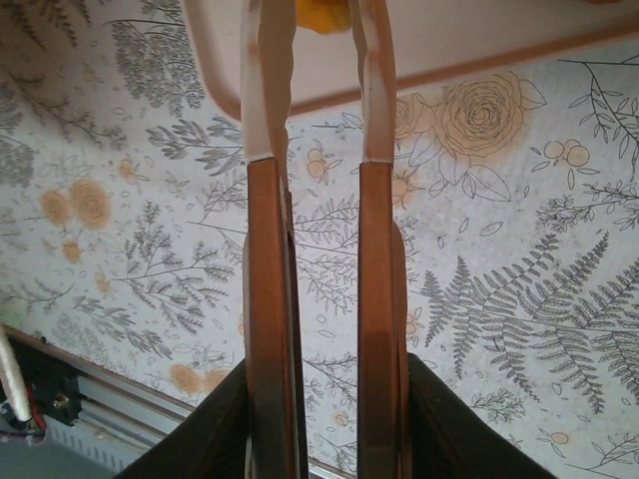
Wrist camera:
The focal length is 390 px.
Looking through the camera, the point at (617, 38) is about 15.1 centimetres away.
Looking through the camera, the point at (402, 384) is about 7.6 centimetres away.
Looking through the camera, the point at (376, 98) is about 8.5 centimetres away.
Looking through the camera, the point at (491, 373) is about 22.4 centimetres away.
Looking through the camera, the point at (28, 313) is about 37.5 centimetres away.
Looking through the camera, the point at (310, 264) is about 24.4 centimetres away.
